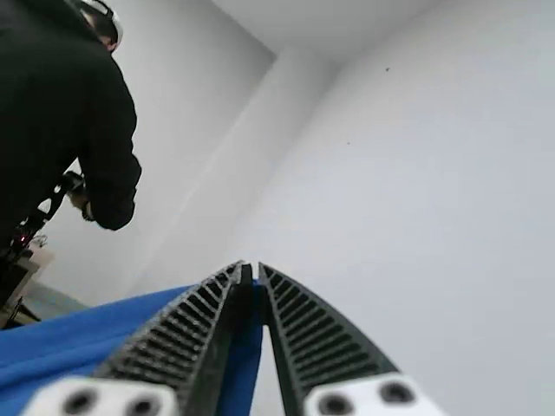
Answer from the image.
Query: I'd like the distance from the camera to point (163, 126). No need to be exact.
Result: 5 ft.
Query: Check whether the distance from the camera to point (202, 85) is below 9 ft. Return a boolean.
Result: True
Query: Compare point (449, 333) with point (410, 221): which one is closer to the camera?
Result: Point (449, 333).
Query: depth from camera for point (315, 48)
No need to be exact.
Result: 5 ft.
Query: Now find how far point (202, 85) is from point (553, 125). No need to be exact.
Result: 4 ft.
